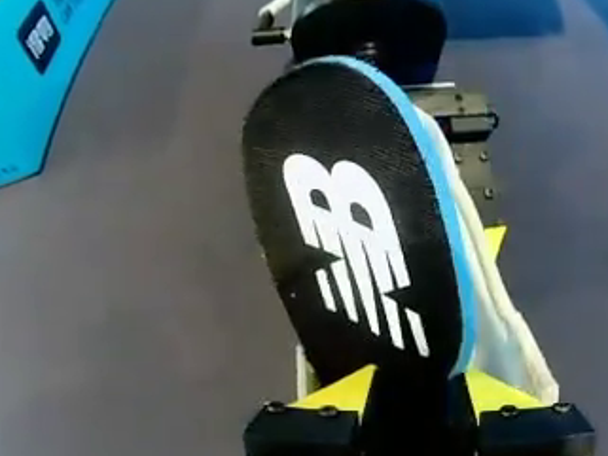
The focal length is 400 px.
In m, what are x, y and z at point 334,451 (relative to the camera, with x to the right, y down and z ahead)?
(0.004, 0.048, 0.077)

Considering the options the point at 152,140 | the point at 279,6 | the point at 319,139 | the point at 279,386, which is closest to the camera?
the point at 319,139

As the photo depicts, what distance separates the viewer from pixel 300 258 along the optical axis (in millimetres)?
141

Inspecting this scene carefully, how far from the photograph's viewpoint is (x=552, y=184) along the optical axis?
236 mm

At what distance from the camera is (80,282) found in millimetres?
259

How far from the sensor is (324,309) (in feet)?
0.45

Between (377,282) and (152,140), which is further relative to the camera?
(152,140)

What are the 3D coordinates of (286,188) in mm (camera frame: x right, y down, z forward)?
(-6, -14, 139)

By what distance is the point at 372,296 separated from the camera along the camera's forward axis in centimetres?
11.9

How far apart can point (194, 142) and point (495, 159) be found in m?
0.22

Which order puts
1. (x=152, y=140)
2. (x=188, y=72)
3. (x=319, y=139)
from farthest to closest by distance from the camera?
(x=188, y=72)
(x=152, y=140)
(x=319, y=139)

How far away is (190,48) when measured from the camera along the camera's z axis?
343 mm

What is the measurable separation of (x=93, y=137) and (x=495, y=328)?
339 millimetres

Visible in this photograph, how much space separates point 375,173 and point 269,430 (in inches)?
2.88

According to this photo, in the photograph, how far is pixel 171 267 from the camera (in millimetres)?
253

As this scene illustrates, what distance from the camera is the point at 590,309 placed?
198 millimetres

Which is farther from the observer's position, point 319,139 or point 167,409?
point 167,409

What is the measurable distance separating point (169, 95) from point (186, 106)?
0.085 ft

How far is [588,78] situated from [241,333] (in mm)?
348

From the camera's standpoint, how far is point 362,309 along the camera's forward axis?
4.85 inches

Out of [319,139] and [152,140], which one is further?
[152,140]

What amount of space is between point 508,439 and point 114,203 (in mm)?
290

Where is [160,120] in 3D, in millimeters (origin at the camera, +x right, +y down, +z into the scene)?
(-123, -84, 308)
